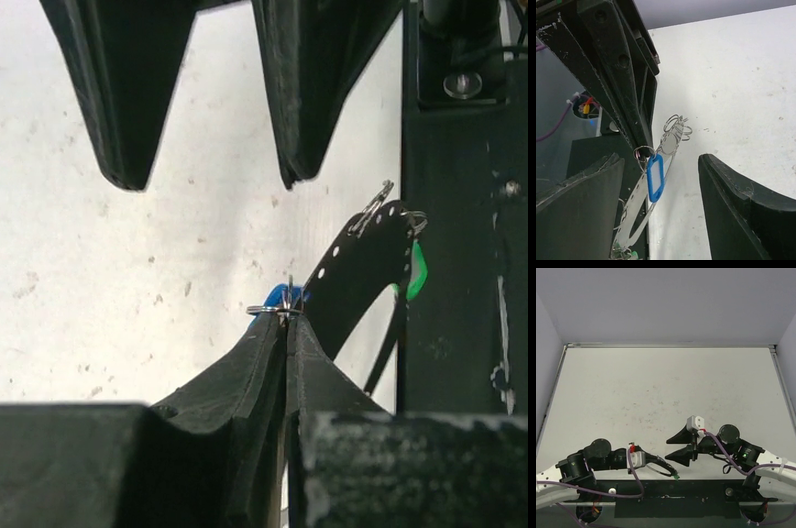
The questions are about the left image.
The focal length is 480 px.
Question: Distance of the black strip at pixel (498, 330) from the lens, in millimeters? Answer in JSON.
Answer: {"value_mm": 291}

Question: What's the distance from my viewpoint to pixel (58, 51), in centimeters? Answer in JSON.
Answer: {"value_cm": 56.0}

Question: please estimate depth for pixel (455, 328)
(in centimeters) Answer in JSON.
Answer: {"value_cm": 29.9}

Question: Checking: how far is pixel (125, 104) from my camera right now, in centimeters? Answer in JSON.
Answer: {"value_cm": 13.8}

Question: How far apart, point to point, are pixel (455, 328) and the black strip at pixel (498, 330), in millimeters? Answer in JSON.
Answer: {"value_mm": 26}

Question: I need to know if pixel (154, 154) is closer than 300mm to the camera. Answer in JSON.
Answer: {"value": true}

